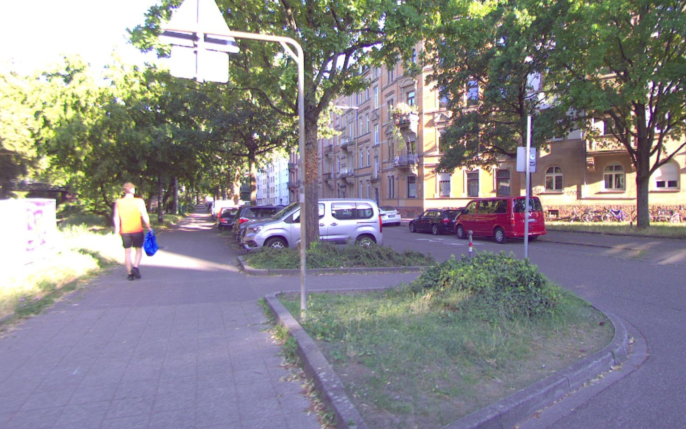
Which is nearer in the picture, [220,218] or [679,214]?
[220,218]

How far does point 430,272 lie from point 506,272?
139 cm

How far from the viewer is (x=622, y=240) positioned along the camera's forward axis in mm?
16059

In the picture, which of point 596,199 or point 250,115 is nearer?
point 250,115

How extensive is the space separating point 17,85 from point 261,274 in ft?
70.2

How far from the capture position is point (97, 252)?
11747 mm

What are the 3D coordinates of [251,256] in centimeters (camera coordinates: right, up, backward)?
(-206, -92, -1023)

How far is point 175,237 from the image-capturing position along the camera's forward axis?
65.1 feet

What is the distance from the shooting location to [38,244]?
8.68 m

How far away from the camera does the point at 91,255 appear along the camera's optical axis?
10.5 meters

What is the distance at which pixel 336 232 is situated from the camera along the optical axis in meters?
13.5

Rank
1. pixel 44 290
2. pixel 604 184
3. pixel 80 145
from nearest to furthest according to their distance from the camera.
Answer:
pixel 44 290
pixel 80 145
pixel 604 184

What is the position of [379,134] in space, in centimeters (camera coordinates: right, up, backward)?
(384, 799, -4587)

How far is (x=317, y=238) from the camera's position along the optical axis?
36.9 ft

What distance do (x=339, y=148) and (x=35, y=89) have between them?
40.2 m

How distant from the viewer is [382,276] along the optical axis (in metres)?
9.31

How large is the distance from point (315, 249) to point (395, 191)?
106ft

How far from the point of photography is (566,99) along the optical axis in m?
17.9

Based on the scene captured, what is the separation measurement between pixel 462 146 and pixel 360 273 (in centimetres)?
1704

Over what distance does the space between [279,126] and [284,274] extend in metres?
13.6

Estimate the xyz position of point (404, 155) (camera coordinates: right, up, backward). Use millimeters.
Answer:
(5530, 5071, -39258)

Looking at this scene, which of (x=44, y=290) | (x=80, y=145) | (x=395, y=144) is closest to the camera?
(x=44, y=290)

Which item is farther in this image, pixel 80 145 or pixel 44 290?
pixel 80 145
